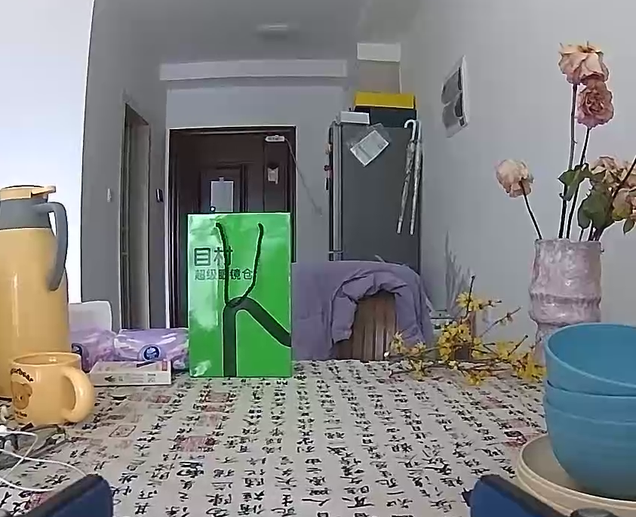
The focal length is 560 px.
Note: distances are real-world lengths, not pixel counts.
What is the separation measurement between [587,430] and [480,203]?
2.149m

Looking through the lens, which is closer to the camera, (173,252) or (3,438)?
(3,438)

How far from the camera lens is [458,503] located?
0.414 metres

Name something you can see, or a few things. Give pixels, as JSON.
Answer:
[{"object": "plates", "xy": [541, 470]}]

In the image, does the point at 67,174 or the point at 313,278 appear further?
the point at 67,174

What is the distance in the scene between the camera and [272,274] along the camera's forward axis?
0.900 m

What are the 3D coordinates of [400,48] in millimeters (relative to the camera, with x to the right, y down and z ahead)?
(620, -1593, 4031)

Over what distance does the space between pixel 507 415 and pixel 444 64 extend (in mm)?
2563

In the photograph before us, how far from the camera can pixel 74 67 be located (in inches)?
113.28

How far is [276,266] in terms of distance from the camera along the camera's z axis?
901mm

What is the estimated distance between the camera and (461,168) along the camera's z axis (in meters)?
2.654

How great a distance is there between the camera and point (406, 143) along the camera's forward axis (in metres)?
3.445

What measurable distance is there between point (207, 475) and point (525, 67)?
1842 mm

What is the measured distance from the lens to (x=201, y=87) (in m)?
5.030

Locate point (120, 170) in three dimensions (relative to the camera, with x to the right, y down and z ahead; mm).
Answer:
(-1345, -636, 3702)

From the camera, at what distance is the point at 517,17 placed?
6.167 ft

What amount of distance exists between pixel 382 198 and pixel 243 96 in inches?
88.31

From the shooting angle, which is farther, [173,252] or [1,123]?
[173,252]
